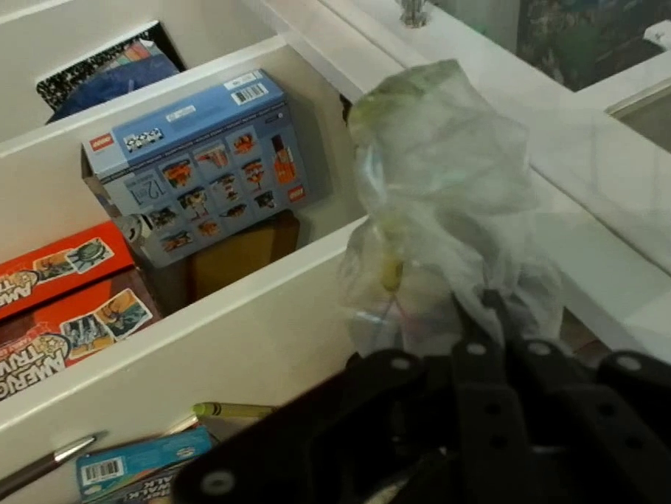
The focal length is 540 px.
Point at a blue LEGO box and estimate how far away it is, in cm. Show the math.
Location: (198, 172)
Edges: (107, 210), (293, 130)
Size in the image = sqrt((293 - 107)^2 + (210 - 130)^2) = 202 px
Actual size ≈ 19.6 cm
Depth = focal length * actual size / size in the image = 540 * 19.6 / 202 = 52.4 cm
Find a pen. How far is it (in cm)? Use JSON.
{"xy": [48, 463], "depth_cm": 34.6}
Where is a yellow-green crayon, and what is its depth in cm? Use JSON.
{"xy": [209, 408], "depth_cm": 40.3}
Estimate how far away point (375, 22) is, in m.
0.482
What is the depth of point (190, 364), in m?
0.369
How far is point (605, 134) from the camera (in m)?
0.360
